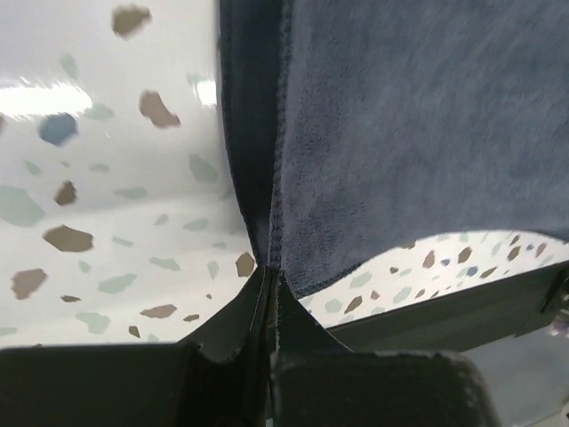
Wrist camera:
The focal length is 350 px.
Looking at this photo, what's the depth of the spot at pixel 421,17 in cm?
About 17.0 centimeters.
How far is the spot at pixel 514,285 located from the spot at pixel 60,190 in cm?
About 42.1 centimeters.
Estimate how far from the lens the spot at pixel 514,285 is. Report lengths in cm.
About 37.5 centimeters.
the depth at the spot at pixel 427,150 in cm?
About 22.0 centimeters.
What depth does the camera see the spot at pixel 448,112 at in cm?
About 21.2 centimeters.
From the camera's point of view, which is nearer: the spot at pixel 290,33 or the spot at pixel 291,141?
The spot at pixel 290,33.
